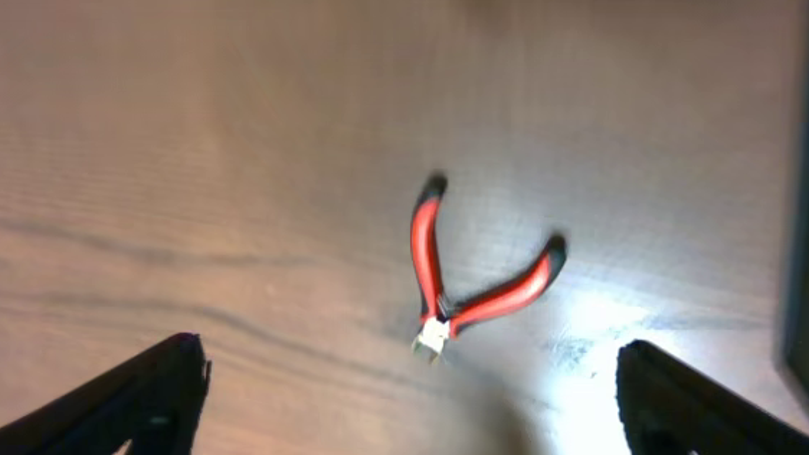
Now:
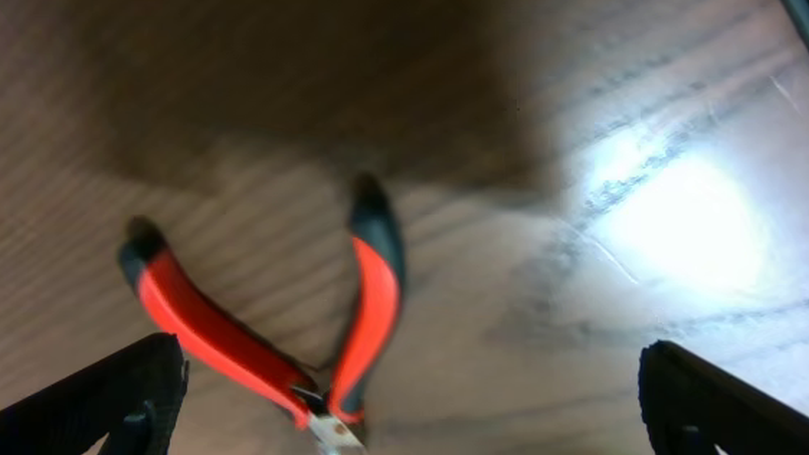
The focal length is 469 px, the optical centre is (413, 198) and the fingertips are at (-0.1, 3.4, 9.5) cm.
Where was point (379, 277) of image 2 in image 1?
[533, 282]
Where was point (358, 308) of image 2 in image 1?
[506, 289]
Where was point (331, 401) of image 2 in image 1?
[450, 321]
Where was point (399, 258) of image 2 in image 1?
[550, 280]
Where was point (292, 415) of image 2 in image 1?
[424, 313]
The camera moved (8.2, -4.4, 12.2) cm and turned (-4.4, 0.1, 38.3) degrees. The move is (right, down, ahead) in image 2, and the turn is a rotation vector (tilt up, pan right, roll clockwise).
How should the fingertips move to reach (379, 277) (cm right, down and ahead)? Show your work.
Match in image 1: (533, 282)
Lens distortion: small
Corrected for the turn = (533, 282) rotated by (4.4, -0.1, -38.3) degrees = (546, 156)
Parallax in x = 546 - 379 = 167 px
Pixels from centre = 546 - 413 = 133 px
Depth = (focal length · move right - pixels from centre · move ahead) / parallax = (469 · 8.2 - 133 · 12.2) / 167 = (3845.8 - 1622.6) / 167 = 2223.2 / 167 = 13.3 cm
Right of the camera = (x - centre x) · depth / focal length = (379 - 413) · 13.3 / 469 = -1.0 cm
Down from the camera = (y - centre y) · depth / focal length = (277 - 198) · 13.3 / 469 = 2.2 cm
Offset = (right, down, depth) - fingertips = (-1.0, 2.2, 13.3) - (-0.1, 3.4, 9.5) = (-0.9, -1.2, 3.8) cm
Is that point where the fingertips would close? no
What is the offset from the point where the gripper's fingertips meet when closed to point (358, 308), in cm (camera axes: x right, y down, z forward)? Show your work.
Match in image 1: (506, 289)
Lens distortion: small
Corrected for the turn = (506, 289) rotated by (4.4, -0.1, -38.3) degrees = (529, 179)
Parallax in x = 529 - 358 = 171 px
Pixels from centre = 529 - 413 = 116 px
Depth = (focal length · move right - pixels from centre · move ahead) / parallax = (469 · 8.2 - 116 · 12.2) / 171 = (3845.8 - 1415.2) / 171 = 2430.6 / 171 = 14.2 cm
Right of the camera = (x - centre x) · depth / focal length = (358 - 413) · 14.2 / 469 = -1.7 cm
Down from the camera = (y - centre y) · depth / focal length = (308 - 198) · 14.2 / 469 = 3.3 cm
Offset = (right, down, depth) - fingertips = (-1.7, 3.3, 14.2) - (-0.1, 3.4, 9.5) = (-1.6, -0.1, 4.7) cm
Is that point where the fingertips would close? no
